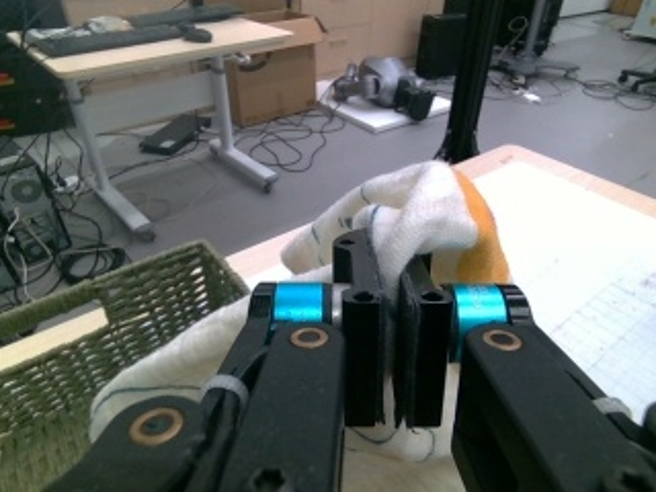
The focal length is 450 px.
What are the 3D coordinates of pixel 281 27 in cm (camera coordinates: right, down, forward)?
(-24.0, -113.8, 231.1)

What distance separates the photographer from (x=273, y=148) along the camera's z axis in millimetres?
2278

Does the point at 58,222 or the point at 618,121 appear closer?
the point at 58,222

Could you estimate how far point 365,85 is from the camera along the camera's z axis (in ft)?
8.527

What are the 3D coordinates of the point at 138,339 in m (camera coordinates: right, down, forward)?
(-0.163, 0.080, 0.385)

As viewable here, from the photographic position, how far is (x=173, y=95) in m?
1.849

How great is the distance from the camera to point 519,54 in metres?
3.475

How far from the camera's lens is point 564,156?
2.256 m

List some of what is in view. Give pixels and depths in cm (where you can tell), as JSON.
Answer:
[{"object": "cloth", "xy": [413, 220]}, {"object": "basket", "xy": [23, 400], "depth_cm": 34.4}]

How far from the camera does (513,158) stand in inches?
32.18

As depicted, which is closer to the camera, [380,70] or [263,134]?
[263,134]

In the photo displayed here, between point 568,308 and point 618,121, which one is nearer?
point 568,308

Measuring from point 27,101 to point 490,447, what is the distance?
272.9 centimetres

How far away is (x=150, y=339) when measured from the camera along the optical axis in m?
0.394

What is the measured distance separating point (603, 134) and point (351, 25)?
168.3 cm

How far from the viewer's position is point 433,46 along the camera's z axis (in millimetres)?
3075

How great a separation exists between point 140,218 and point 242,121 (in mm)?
1069

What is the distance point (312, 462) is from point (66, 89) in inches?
72.23
